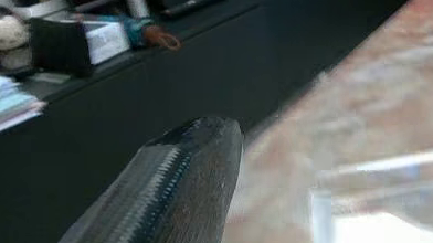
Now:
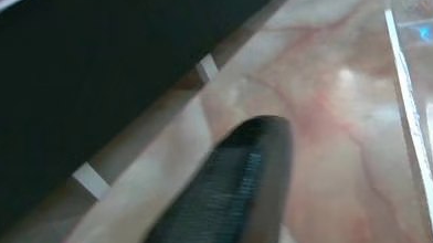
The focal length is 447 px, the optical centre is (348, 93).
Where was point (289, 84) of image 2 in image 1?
out of view
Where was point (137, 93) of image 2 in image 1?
hidden
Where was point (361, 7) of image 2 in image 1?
[268, 202]
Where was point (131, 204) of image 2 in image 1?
out of view
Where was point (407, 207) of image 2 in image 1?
out of view
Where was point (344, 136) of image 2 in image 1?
out of view
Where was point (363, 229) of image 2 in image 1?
out of view
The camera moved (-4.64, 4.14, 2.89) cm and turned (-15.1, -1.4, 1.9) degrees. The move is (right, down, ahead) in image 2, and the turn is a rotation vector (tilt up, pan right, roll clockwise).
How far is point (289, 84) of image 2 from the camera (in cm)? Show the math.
In image 1: out of view, so can't triangulate
Depth by eye ~ 20.5 cm
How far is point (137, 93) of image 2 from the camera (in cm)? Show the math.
In image 1: hidden, so can't triangulate
Depth by eye ~ 88.0 cm
